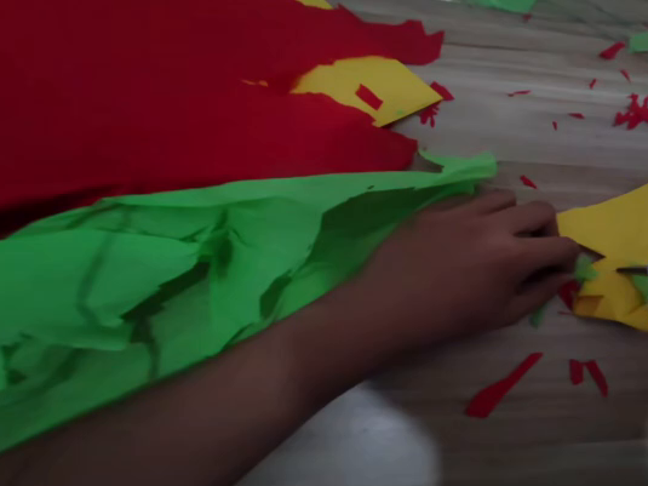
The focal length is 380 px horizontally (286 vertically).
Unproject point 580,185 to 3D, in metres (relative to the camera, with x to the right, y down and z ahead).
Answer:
(0.160, -0.053, 0.213)

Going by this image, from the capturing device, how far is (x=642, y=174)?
0.20m

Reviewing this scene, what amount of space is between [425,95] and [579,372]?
253mm

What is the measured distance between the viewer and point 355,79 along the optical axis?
0.844 feet

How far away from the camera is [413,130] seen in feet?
0.82

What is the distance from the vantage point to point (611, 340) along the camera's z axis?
0.18 meters

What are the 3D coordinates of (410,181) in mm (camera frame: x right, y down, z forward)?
(42, -43, 198)

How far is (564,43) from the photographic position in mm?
245

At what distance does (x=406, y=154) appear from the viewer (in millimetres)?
242

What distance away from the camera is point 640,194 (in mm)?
190

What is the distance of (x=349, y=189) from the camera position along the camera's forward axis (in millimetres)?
197

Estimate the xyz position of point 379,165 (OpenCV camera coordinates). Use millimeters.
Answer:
(32, -63, 243)

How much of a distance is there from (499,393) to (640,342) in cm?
9.7

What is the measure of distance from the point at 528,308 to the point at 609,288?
59 millimetres

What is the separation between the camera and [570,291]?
0.630 ft
